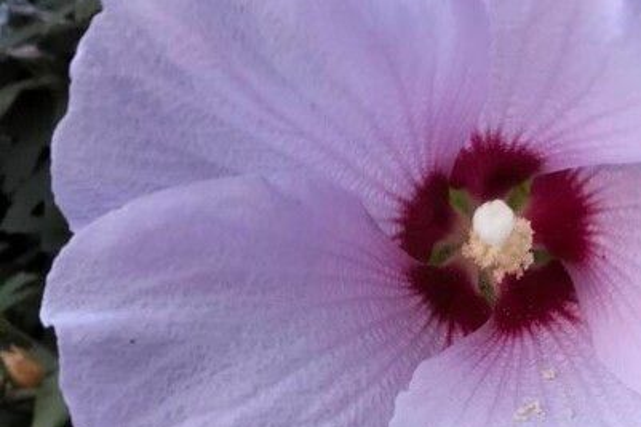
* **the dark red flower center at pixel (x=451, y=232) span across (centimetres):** 2.4
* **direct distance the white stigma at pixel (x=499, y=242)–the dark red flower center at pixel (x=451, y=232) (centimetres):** 1.3
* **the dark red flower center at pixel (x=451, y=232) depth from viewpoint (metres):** 0.199
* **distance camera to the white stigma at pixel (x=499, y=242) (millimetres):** 188
